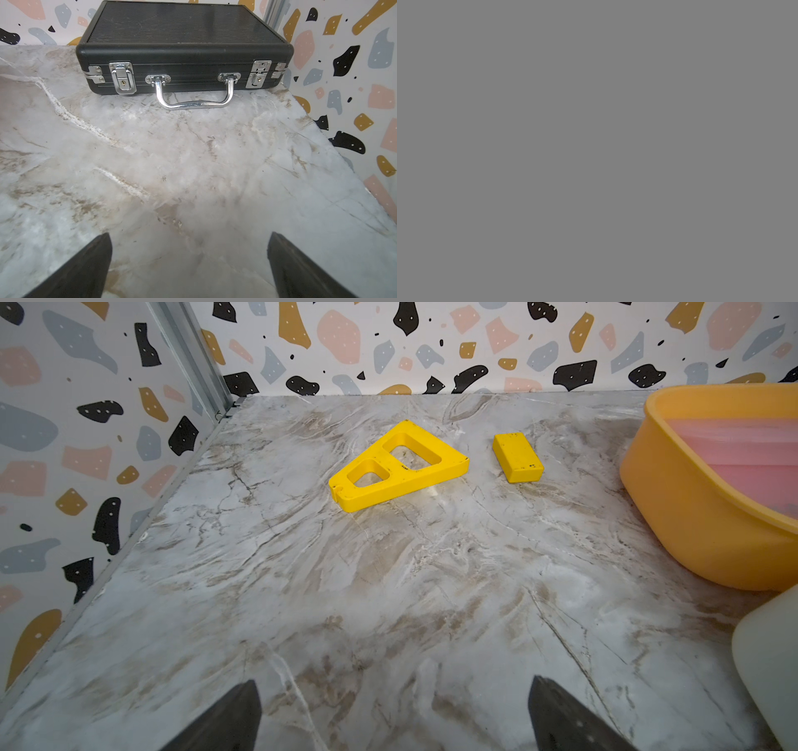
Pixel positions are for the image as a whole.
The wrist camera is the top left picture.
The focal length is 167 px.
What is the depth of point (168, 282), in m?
0.128
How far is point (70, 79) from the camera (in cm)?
26.7
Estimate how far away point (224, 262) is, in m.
0.138
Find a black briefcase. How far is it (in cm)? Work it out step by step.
Position in the image: (182, 31)
Edges: (75, 52), (290, 60)
Apparent size = √((290 - 75)² + (60 - 52)²) = 215 px
Real size ≈ 29.2 cm
Depth = focal length · real size / apparent size = 167 · 29.2 / 215 = 22.7 cm
